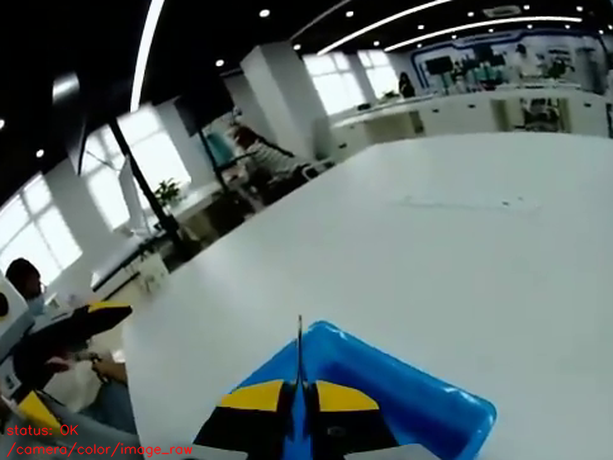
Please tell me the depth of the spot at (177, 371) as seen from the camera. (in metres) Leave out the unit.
0.30
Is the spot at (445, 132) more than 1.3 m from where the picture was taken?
yes
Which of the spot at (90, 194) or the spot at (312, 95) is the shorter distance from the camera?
spot at (90, 194)
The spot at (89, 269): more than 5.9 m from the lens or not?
no
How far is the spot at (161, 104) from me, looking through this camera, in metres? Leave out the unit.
3.51
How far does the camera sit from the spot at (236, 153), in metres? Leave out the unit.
1.82
